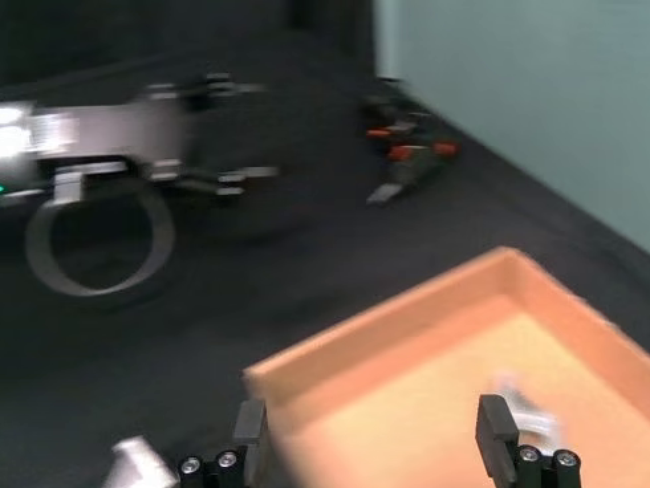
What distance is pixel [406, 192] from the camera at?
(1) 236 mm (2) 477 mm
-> 2
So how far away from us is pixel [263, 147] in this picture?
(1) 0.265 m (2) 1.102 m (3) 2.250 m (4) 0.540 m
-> 4
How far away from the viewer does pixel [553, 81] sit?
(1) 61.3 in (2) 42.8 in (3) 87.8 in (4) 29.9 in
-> 4
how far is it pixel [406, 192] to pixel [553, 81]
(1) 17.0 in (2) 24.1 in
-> 1
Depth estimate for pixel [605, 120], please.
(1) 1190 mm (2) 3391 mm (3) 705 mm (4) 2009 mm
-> 3
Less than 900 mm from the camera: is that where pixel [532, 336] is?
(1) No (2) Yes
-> 2
